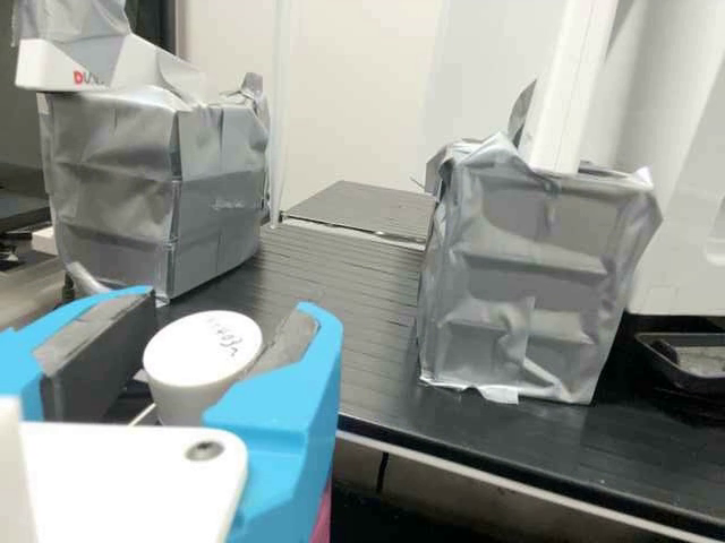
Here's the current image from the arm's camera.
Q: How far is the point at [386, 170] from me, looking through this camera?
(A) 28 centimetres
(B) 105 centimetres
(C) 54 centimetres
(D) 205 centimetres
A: (B)
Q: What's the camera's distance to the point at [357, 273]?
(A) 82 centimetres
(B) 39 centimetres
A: (B)
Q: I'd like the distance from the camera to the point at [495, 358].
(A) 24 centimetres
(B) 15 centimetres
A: (A)
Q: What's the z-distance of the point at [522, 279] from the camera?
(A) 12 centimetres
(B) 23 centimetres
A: (B)
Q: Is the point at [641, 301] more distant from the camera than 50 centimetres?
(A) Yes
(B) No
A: (B)
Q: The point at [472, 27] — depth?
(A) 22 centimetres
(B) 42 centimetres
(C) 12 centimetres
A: (B)
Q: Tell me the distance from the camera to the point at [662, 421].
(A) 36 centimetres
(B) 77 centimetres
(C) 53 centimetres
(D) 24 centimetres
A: (D)
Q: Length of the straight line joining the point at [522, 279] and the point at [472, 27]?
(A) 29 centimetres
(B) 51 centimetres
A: (A)
